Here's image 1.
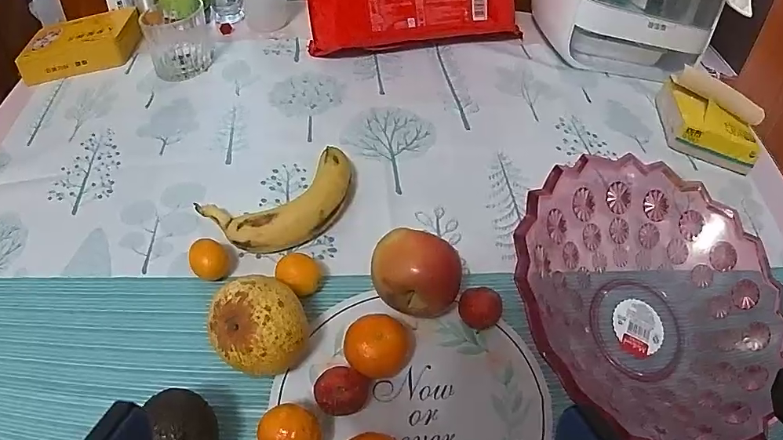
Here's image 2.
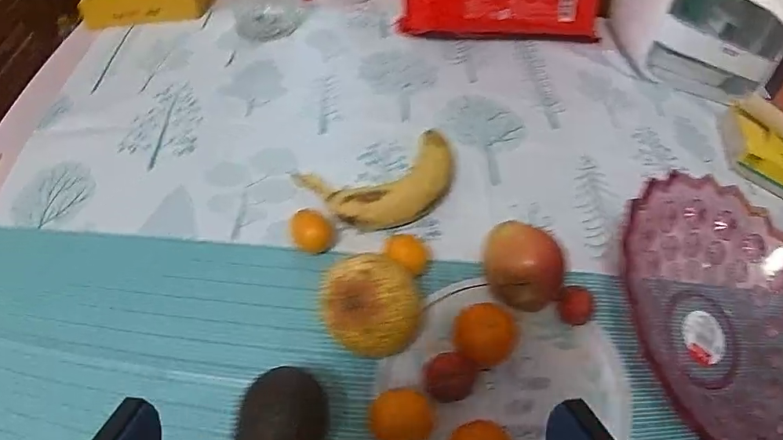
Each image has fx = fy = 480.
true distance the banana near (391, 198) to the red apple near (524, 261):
11.7cm
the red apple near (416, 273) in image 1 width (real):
6.6cm
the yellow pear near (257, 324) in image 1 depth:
30.6cm
